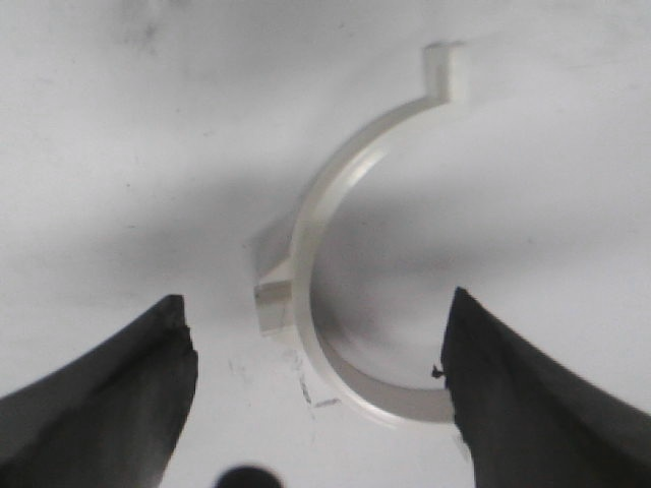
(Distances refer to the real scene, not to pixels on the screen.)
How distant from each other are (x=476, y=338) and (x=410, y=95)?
8.8cm

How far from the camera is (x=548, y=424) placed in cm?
7.6

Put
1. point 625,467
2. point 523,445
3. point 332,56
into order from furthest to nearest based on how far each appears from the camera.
point 332,56 → point 523,445 → point 625,467

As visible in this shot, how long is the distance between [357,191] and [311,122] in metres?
0.028

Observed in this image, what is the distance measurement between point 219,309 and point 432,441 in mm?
104

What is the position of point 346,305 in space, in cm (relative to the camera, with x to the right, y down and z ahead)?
(0.7, 3.0, 18.0)

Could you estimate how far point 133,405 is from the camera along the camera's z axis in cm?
8.9

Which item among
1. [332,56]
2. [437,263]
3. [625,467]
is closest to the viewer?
[625,467]

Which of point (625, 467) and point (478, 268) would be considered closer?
point (625, 467)

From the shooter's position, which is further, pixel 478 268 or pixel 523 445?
pixel 478 268

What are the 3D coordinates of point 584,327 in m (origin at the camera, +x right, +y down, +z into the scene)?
(0.103, 0.042, 0.200)

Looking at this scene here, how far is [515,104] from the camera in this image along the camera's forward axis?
0.169m

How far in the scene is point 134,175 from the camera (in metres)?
0.158

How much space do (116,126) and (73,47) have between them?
0.080ft

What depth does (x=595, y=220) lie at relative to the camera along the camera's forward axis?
0.187 m

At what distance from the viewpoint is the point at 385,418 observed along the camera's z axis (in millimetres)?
175

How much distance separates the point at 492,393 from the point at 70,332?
0.459 ft

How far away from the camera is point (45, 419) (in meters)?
0.068

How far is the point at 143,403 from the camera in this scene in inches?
3.65

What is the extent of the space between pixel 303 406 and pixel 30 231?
11.3 cm

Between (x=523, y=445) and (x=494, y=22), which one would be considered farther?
(x=494, y=22)

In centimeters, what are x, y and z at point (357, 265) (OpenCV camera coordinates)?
(1.1, 1.6, 17.7)

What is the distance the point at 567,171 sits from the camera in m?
0.180
